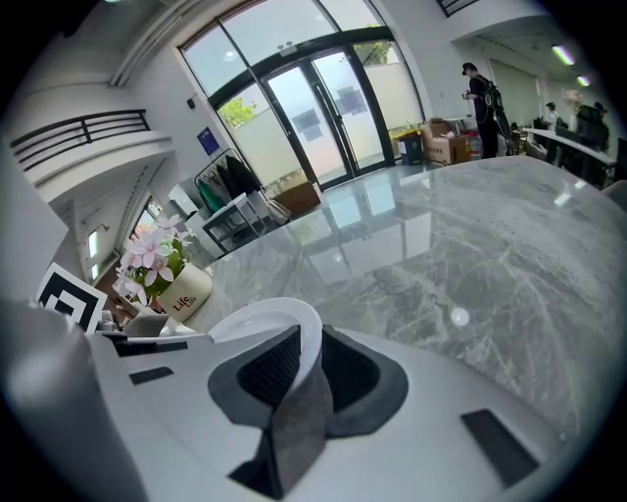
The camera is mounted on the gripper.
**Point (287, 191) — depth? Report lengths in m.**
around 2.296 meters

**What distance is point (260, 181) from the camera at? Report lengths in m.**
around 2.626 meters

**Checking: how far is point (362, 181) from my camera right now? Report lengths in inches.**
around 93.6 inches

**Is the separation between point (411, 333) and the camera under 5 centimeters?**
no

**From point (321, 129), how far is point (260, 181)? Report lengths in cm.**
around 148.3 centimeters

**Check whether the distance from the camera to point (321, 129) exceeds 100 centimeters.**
yes

